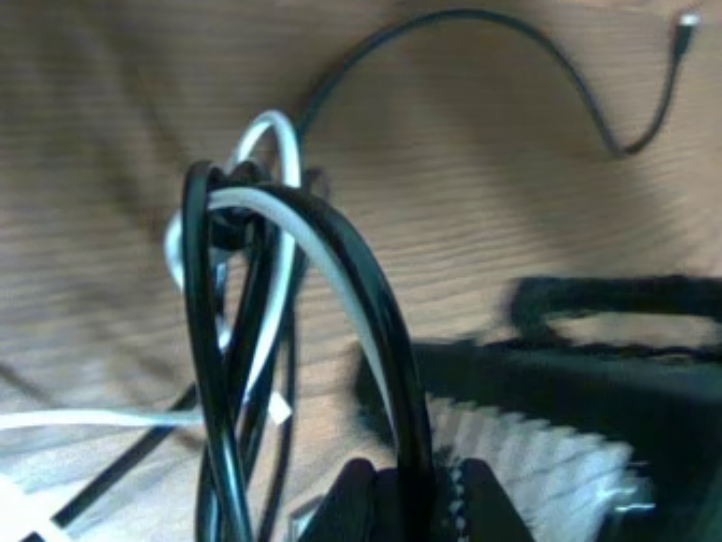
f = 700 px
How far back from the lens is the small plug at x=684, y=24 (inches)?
It's roughly 18.2 inches from the lens.

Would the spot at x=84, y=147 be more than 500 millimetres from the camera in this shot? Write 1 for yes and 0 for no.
0

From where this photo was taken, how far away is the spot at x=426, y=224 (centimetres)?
31.9 centimetres from the camera.

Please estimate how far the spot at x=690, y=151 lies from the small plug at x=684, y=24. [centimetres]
Approximately 8.8 centimetres.

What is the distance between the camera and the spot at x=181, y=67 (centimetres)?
Somewhere near 25.0 centimetres.

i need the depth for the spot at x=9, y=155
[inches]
8.6 inches, roughly.

